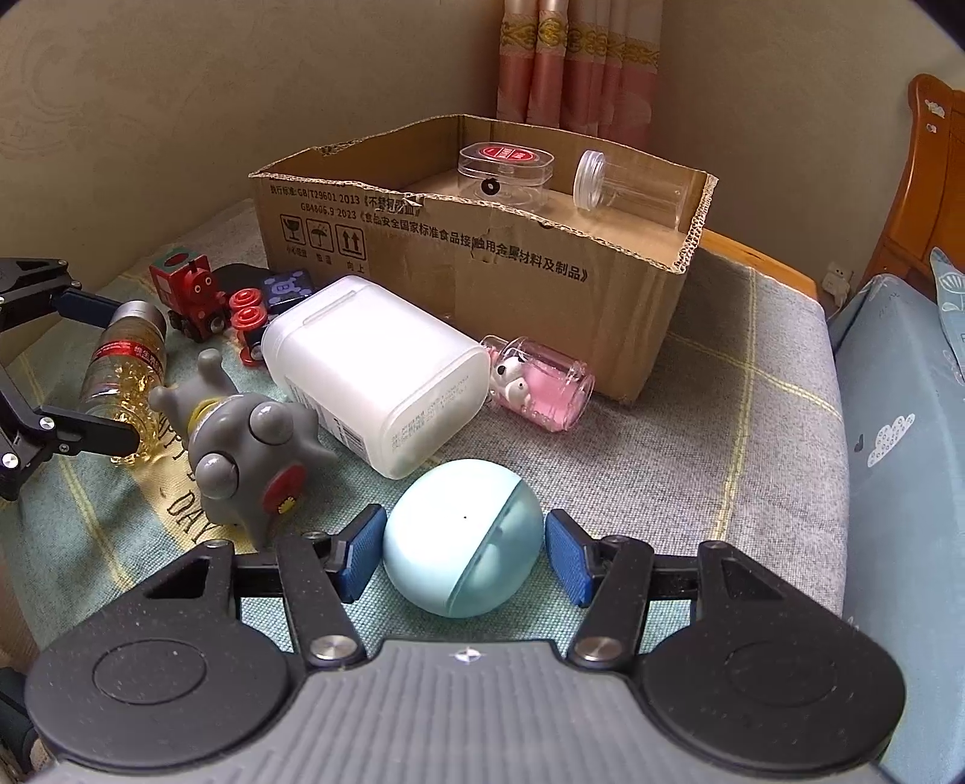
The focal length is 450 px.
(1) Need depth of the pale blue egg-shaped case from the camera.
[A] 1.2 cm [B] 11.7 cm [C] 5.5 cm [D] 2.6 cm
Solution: [B] 11.7 cm
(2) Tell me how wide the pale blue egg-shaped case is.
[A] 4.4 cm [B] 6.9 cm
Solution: [A] 4.4 cm
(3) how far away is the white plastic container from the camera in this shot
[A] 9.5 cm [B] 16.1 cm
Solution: [B] 16.1 cm
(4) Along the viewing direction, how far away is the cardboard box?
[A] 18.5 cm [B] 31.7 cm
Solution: [A] 18.5 cm
